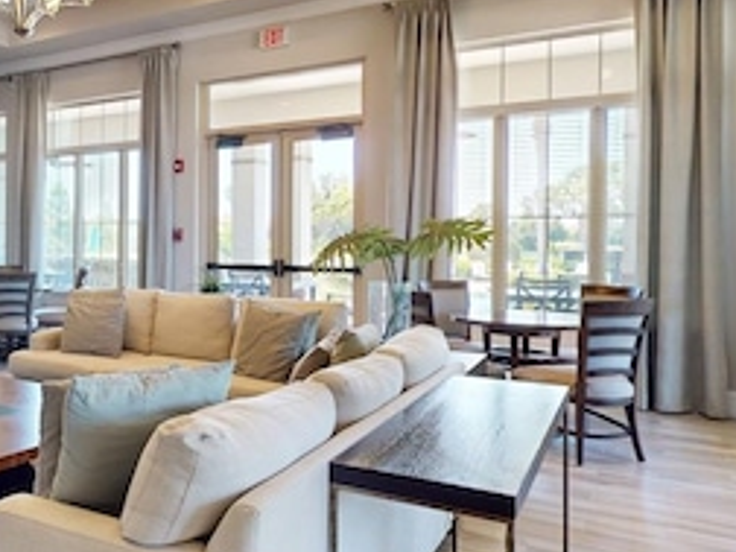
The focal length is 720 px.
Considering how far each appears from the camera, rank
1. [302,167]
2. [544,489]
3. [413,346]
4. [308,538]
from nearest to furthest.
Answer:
1. [308,538]
2. [413,346]
3. [544,489]
4. [302,167]

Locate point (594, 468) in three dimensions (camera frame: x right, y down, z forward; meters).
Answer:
(1.13, 1.03, 4.54)

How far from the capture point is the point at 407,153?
6185 mm

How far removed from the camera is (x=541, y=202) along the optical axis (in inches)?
246

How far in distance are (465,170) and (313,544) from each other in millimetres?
4829

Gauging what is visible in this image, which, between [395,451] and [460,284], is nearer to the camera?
[395,451]

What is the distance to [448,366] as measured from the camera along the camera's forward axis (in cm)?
331

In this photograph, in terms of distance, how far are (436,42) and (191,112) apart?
2.44 meters

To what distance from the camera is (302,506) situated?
1714 millimetres

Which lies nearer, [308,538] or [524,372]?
[308,538]

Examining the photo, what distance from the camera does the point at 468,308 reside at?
5954 mm

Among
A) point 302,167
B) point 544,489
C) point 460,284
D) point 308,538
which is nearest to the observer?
point 308,538

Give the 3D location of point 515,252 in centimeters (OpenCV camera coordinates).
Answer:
(106, -21, 632)

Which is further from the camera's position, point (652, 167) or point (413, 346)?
point (652, 167)

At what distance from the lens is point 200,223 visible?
7.05m

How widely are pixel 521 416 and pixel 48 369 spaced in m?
3.19

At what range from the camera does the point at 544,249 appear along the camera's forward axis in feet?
20.5

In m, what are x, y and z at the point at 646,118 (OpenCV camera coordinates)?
(1.82, -1.13, 5.75)

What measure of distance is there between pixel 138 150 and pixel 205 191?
3.43ft

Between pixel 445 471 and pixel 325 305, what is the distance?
111 inches

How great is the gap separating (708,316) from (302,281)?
10.1ft

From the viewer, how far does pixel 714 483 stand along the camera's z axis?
14.4ft

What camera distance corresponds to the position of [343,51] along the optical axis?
649cm
